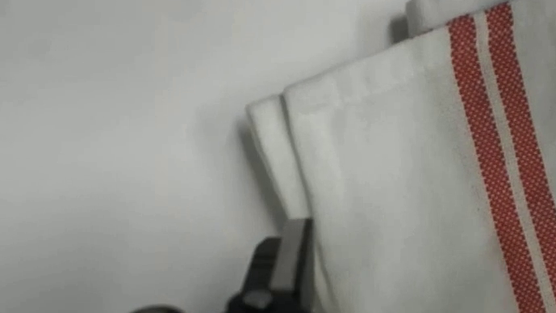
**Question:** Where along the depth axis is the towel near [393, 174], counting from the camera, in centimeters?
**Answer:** Looks like 20.1 cm.

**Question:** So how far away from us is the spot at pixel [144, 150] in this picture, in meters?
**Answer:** 0.219 m or so.

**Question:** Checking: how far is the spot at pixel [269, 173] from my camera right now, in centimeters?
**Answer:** Roughly 20.1 cm.

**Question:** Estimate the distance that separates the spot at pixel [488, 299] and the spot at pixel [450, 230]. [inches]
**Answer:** About 1.1 in apart.

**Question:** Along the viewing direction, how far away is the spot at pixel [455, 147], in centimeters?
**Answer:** Roughly 20.2 cm from the viewpoint.

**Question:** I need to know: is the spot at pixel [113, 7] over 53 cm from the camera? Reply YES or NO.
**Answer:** NO

